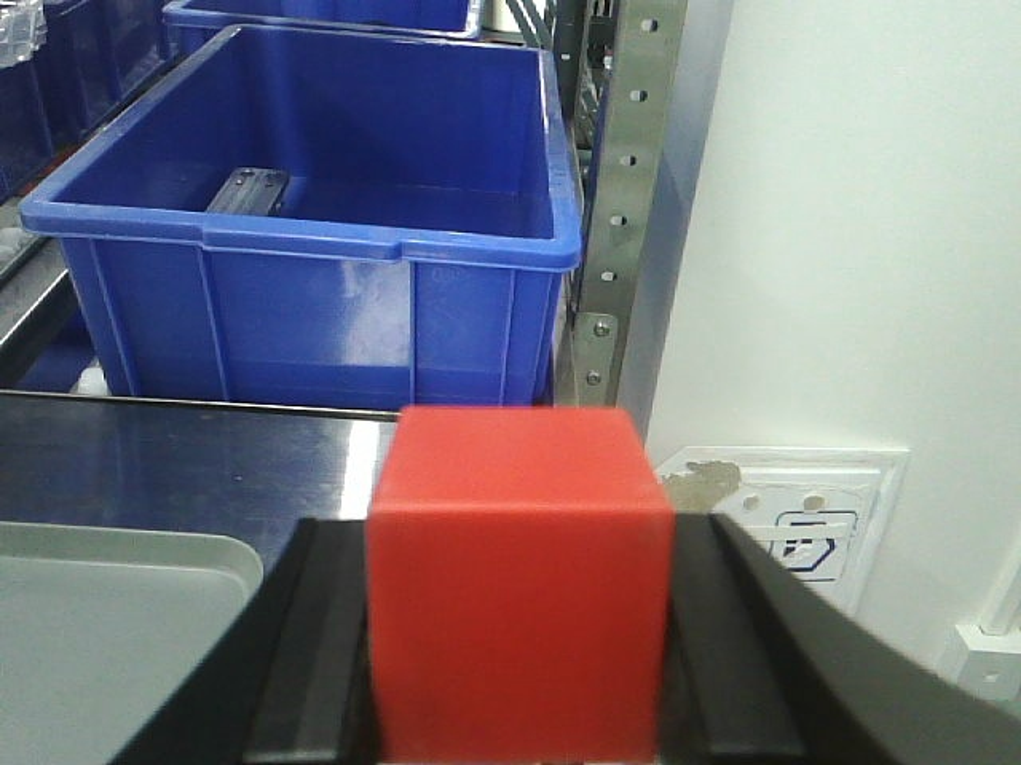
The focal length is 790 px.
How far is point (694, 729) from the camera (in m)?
0.072
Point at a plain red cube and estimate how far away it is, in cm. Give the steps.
Pixel: (519, 533)
Edge pixels: (368, 584), (667, 586)
Size in pixels = √((667 - 368)² + (586 - 584)²) = 299 px
Physical size ≈ 3.0 cm
Depth = focal length × physical size / size in pixels = 790 × 3.0 / 299 = 7.9 cm
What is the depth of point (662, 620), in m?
0.084
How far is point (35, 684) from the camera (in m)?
0.345
